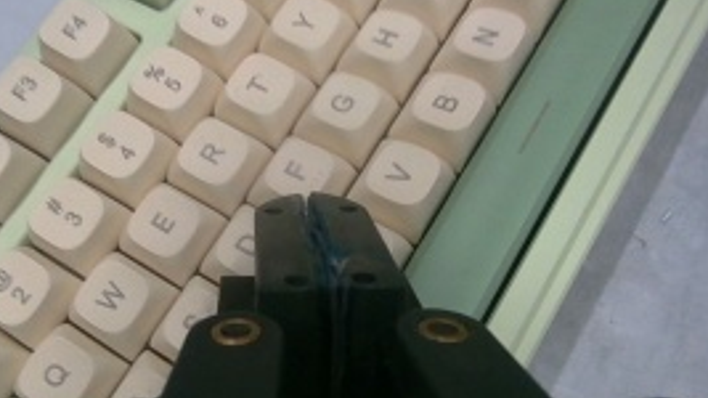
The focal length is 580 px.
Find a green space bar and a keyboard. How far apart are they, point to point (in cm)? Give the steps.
Green space bar: pixel (475, 237), depth: about 11.2 cm
Keyboard: pixel (446, 91), depth: about 12.1 cm
Offset in the image plane: about 3.2 cm
Depth offset = 12.1 - 11.2 = 0.9 cm
Straight-line distance = sqrt(offset in the image plane^2 + depth offset^2) = sqrt(3.2^2 + 0.9^2) = 3.3 cm
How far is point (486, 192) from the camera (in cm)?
11.4
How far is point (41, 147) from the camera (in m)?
0.133
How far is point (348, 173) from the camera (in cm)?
12.2
